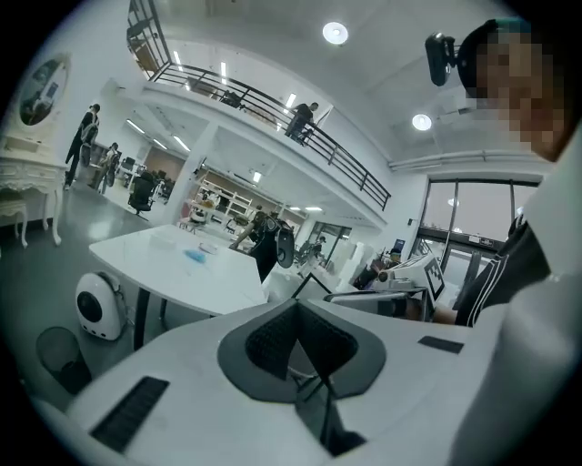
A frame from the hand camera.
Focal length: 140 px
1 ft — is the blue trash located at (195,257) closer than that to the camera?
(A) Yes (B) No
(B)

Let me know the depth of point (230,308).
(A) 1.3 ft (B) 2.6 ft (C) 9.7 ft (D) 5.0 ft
(A)

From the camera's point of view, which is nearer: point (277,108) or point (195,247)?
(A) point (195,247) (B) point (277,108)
(A)

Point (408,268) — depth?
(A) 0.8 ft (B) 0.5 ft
(B)

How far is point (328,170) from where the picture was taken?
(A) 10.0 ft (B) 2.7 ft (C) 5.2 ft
(A)

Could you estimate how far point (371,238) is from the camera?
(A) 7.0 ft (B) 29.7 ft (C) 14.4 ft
(C)

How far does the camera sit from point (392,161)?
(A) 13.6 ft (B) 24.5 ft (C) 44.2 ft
(A)

